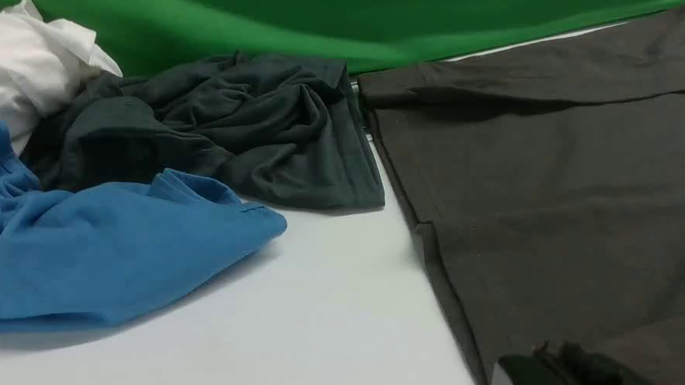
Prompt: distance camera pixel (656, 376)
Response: around 0.310 metres

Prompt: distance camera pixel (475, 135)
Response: around 0.526 metres

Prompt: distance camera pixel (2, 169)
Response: around 0.480 metres

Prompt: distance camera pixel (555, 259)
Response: around 0.388 metres

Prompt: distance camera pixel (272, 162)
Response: around 0.500 metres

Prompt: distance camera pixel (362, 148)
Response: around 0.514 metres

